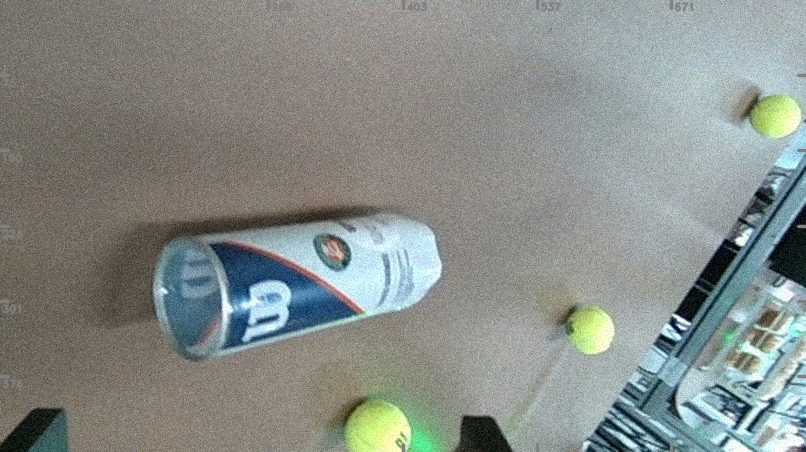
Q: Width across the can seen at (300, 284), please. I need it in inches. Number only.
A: 2.7
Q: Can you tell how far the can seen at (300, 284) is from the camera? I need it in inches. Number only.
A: 15.6
